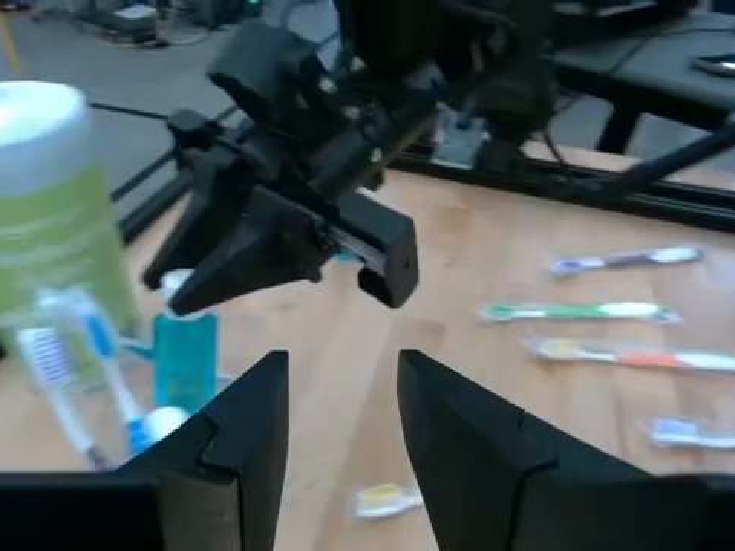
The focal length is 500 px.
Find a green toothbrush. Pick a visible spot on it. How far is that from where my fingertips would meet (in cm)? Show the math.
Where the fingertips would meet: at (340, 367), depth ≈ 11.0 cm
Green toothbrush: at (503, 311), depth ≈ 46.9 cm
Forward = object depth − fingertip depth = 46.9 − 11.0 = 35.9 cm
Right of the fingertips ≈ 18.7 cm
Down from the fingertips ≈ 1.0 cm
Total distance = √(forward² + right² + down²) = √(35.9² + 18.7² + 1.0²) = 40.5 cm
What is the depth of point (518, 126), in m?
0.621
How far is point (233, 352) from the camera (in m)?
0.432
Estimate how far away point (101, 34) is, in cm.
447.5
